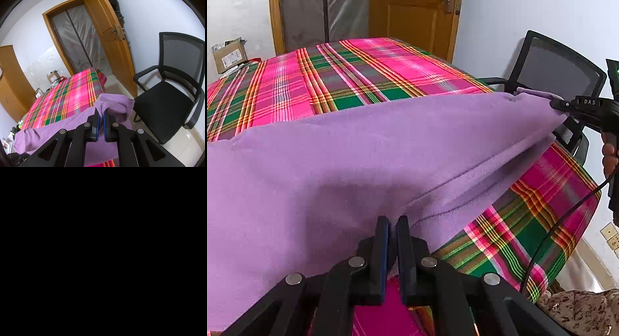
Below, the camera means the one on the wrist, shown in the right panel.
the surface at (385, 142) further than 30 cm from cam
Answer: No.
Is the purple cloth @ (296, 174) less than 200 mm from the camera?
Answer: Yes.
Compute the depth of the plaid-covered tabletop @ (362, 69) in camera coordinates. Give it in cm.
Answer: 36.8 cm.
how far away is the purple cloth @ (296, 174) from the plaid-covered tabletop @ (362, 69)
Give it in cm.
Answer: 30.8 cm.
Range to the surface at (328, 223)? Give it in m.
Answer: 0.127 m.
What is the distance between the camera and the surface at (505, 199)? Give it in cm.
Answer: 18.2 cm.
